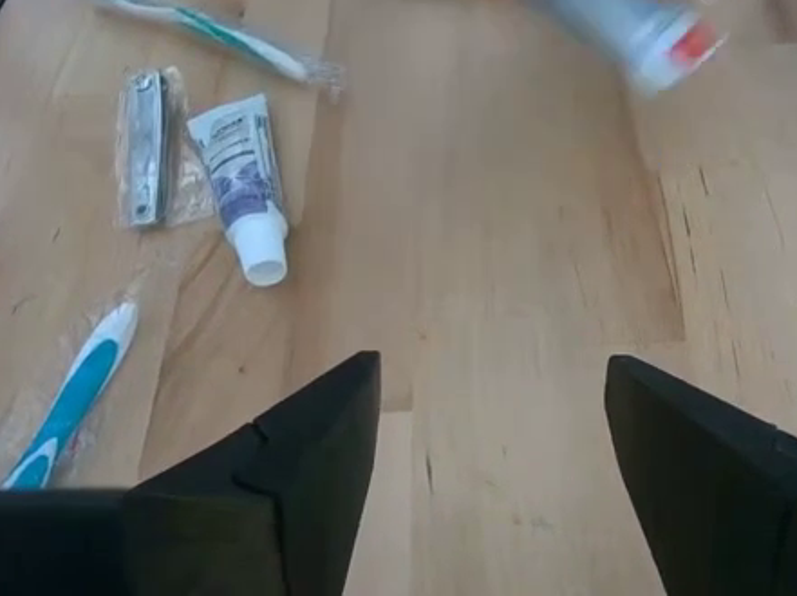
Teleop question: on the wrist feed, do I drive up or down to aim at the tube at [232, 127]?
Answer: Up.
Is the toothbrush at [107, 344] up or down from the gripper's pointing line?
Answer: Down.
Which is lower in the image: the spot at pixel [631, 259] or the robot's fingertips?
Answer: The robot's fingertips.
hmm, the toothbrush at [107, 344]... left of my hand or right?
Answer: Left.
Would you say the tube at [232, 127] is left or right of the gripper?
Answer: Left.
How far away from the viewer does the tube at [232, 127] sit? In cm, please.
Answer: 24.6 centimetres.
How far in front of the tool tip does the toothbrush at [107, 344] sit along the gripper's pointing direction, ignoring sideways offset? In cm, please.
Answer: 9.0 centimetres.
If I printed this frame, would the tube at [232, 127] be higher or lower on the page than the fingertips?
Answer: Higher.
